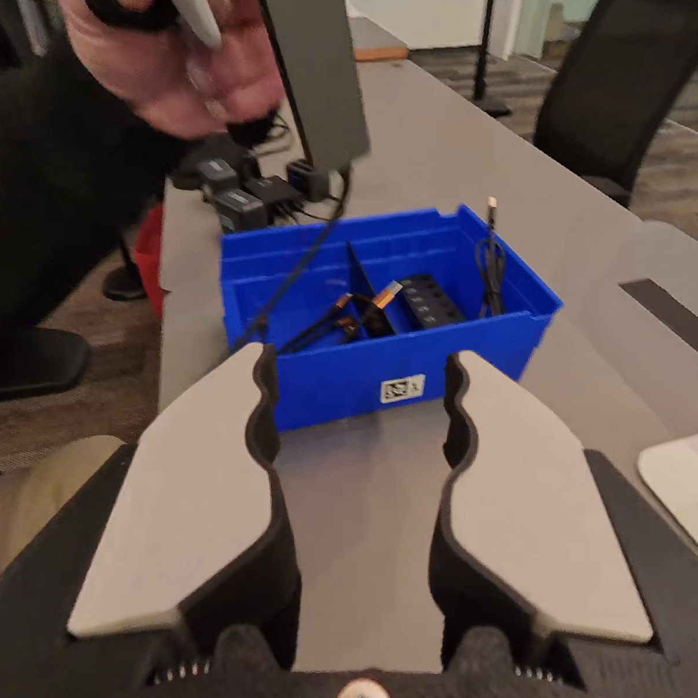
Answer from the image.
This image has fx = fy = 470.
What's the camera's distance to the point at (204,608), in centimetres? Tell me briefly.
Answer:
The distance from the camera to the point at (204,608) is 6.1 centimetres.
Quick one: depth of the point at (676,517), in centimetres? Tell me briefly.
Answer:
The camera sees the point at (676,517) at a depth of 35.6 centimetres.
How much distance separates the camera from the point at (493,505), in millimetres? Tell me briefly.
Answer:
The range from the camera to the point at (493,505) is 75 millimetres.
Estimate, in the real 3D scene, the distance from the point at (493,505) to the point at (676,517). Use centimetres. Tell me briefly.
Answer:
The distance separating the point at (493,505) and the point at (676,517) is roughly 38.5 centimetres.
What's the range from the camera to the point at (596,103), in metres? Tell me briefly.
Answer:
The camera is separated from the point at (596,103) by 1.213 metres.
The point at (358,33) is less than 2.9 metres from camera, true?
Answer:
Yes.
